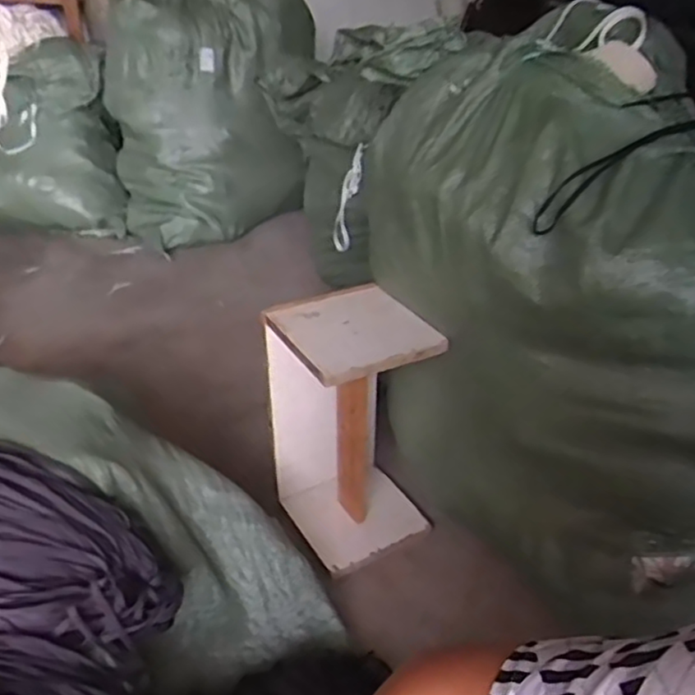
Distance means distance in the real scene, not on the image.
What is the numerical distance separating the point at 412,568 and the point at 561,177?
730 millimetres

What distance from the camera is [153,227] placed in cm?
246.0

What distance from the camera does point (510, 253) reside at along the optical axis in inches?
31.25

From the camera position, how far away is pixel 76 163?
2378mm

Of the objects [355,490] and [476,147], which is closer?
[476,147]

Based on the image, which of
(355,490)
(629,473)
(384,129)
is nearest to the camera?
(629,473)

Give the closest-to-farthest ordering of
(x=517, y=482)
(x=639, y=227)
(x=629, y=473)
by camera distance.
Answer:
(x=639, y=227) → (x=629, y=473) → (x=517, y=482)

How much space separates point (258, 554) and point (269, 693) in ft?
0.740

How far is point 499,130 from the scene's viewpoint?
2.696 ft

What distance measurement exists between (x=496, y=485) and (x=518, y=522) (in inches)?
2.61

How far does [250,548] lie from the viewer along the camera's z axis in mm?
995

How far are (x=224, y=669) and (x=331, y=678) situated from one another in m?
0.170

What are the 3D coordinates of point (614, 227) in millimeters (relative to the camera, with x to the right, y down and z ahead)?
(304, -136, 724)

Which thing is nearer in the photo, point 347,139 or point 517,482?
point 517,482

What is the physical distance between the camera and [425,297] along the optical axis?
991mm

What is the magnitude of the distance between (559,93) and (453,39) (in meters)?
0.222

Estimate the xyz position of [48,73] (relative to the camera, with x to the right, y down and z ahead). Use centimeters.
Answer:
(-100.0, -92.1, 239.2)

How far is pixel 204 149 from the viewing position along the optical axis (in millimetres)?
2426

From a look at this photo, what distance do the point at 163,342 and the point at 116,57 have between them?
112.5cm

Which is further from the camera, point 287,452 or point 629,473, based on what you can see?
point 287,452

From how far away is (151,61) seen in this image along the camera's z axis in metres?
2.285

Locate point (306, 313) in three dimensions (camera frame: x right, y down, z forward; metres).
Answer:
(-0.065, -0.054, 1.071)

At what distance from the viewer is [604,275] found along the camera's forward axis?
70.0 cm
